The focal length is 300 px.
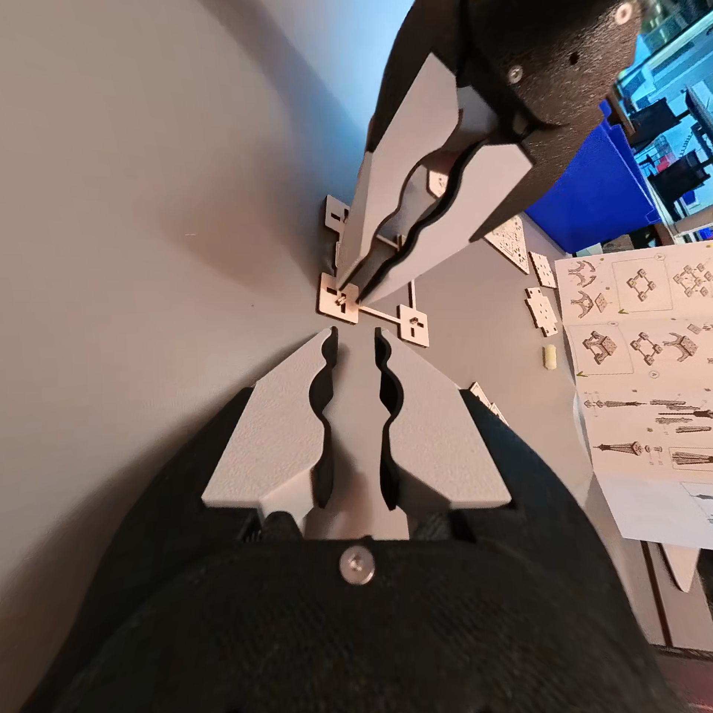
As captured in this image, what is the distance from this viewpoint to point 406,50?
0.385ft

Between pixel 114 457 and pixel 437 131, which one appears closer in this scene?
pixel 114 457

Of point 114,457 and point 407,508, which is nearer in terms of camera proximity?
point 407,508

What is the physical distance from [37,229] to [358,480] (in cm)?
16.0

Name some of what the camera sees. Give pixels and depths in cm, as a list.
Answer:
- blue bin (602, 185): 35.3 cm
- small pale cylinder (549, 357): 30.4 cm
- instruction sheet (637, 386): 31.1 cm

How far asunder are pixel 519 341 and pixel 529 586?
10.93 inches

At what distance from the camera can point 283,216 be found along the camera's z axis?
0.168 m

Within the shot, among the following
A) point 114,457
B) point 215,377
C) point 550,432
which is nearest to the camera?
point 114,457

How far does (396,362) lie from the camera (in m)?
0.106

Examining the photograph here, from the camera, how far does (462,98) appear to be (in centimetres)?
13.9

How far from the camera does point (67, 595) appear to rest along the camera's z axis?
0.277 ft

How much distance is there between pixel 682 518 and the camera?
22.8 centimetres

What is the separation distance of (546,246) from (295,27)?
38.0 cm

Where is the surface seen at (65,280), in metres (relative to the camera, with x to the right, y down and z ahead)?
(-0.102, -0.026, 0.105)

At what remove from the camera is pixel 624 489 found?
26.7cm

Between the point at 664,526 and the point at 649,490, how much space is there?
44mm

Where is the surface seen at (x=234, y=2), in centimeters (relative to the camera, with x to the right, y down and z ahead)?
(-8.0, -23.2, 19.6)

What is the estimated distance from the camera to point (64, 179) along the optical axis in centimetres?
11.3
